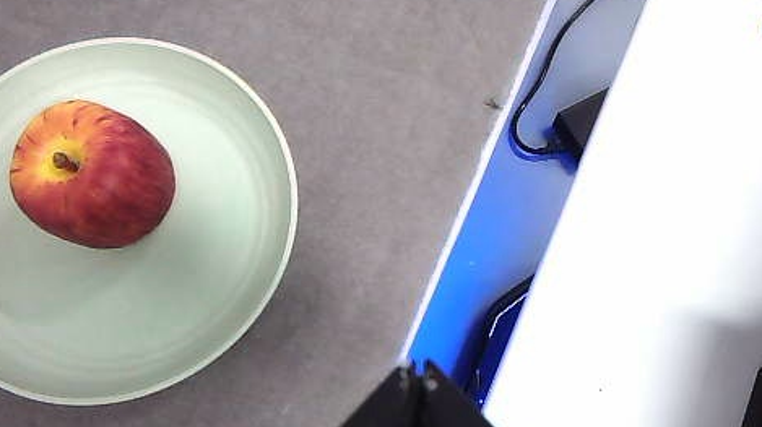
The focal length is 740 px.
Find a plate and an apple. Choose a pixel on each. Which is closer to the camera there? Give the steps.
Plate: pixel (179, 286), depth ≈ 39.8 cm
Apple: pixel (93, 176), depth ≈ 35.5 cm
Comparison: 35.5 < 39.8
Answer: apple
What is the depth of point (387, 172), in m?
0.419
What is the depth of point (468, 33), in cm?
44.2
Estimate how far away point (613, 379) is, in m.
0.387
